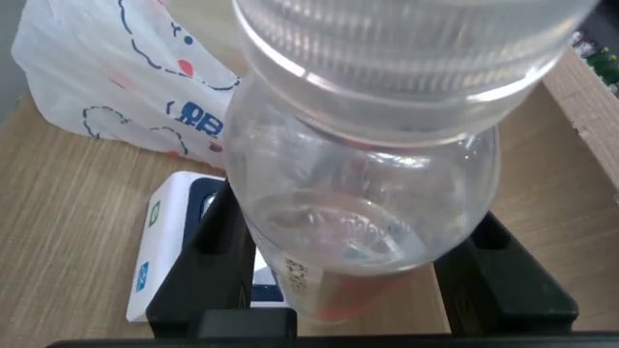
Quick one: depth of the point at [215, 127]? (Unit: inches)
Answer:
10.0 inches.
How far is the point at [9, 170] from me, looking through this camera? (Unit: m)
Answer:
0.204 meters, roughly.
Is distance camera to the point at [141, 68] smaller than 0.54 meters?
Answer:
Yes
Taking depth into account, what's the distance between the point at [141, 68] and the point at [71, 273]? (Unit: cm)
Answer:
About 14.2 centimeters.
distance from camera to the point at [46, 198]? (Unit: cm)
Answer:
The point at [46, 198] sits about 20.9 centimeters away.
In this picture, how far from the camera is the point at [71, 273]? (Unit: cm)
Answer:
I'd say 19.8 centimeters.
